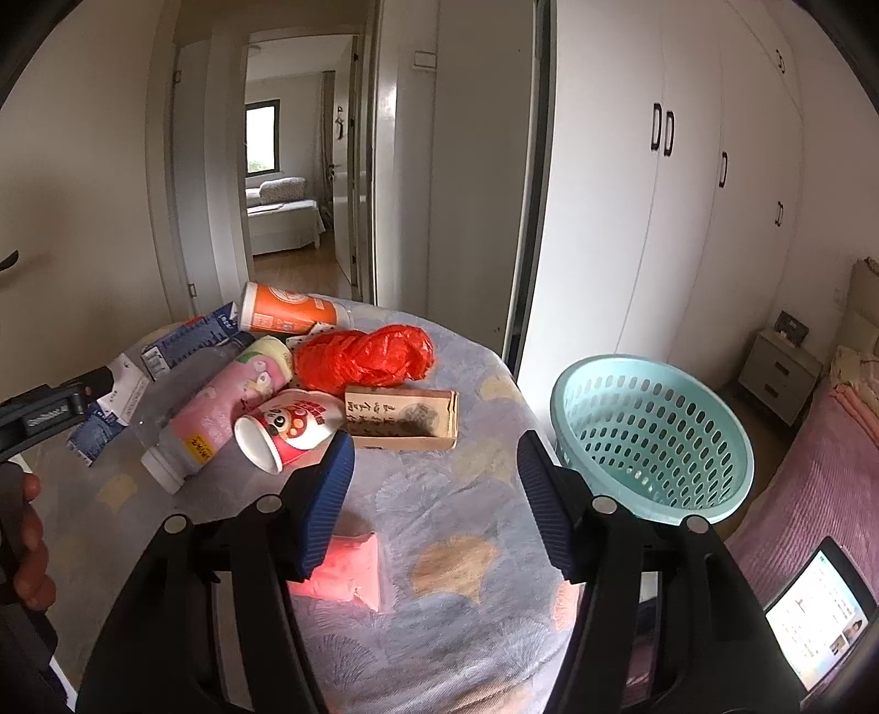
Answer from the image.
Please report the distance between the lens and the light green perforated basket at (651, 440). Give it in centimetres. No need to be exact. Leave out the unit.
45

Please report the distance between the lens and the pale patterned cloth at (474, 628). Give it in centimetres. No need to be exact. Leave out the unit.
15

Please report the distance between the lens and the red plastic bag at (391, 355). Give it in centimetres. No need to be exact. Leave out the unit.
26

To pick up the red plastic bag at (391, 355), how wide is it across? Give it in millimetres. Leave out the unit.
43

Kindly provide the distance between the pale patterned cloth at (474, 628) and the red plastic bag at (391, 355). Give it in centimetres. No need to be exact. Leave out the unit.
20

